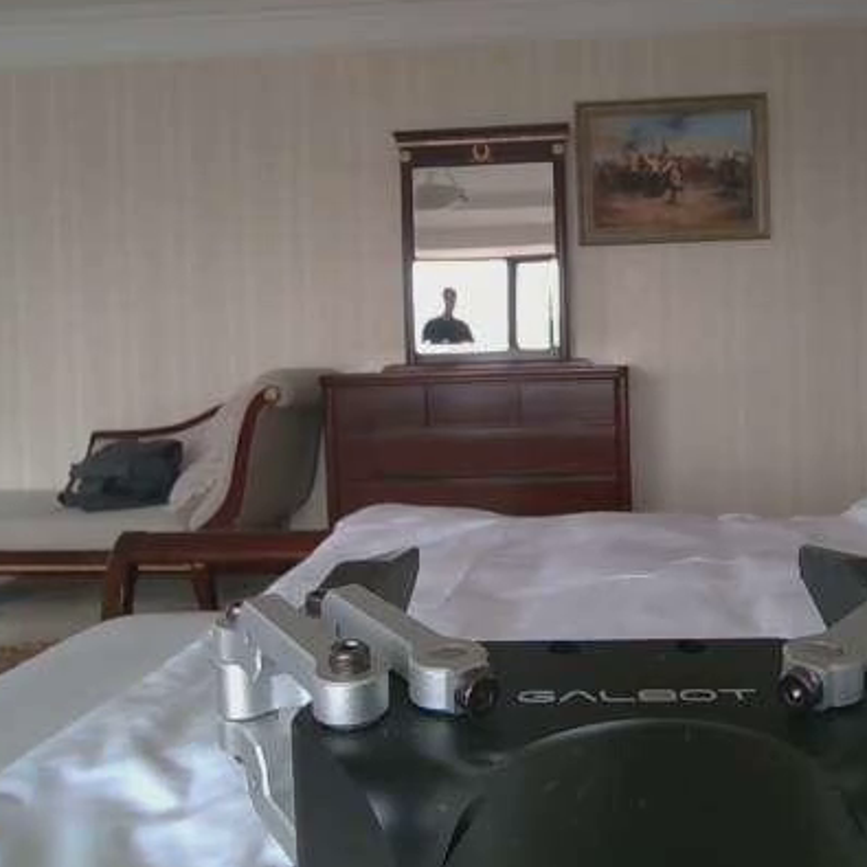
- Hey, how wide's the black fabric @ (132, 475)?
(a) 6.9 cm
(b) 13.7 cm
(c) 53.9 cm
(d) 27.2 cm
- (d) 27.2 cm
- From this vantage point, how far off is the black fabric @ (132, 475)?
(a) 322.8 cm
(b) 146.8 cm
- (a) 322.8 cm
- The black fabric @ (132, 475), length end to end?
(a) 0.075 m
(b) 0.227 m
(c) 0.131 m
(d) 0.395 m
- (d) 0.395 m
